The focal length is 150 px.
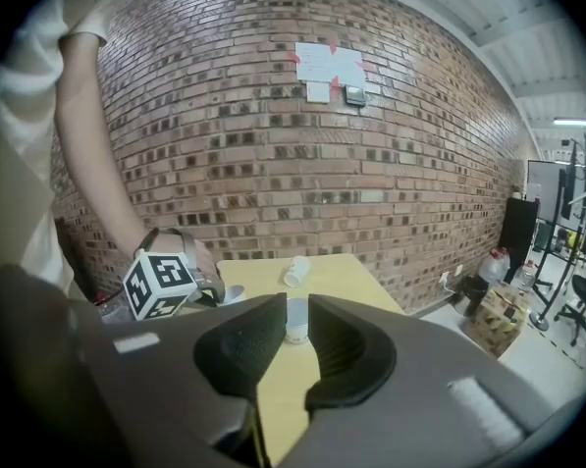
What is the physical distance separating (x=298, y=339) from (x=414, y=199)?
2.570 ft

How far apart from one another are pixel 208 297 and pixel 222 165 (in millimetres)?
471

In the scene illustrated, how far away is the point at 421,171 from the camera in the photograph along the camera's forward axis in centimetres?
55.5

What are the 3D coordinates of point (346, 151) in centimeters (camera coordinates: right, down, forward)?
(21.1, -32.6, 51.9)

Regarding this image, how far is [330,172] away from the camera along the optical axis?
0.546 metres

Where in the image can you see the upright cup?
[296, 319]

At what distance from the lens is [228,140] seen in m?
0.481

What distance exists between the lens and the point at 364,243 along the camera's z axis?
665mm

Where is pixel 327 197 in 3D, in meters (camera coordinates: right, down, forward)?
(0.139, -0.146, 0.580)

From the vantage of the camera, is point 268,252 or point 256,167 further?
point 268,252

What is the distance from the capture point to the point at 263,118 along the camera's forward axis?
0.459 m

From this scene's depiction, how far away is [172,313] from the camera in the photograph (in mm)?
162

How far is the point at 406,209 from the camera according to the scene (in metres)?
0.619

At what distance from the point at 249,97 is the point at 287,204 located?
17.82 inches

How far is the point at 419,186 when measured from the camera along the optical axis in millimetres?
583

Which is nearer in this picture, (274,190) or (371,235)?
(274,190)

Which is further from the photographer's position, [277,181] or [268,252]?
[268,252]

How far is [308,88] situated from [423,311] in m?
1.659
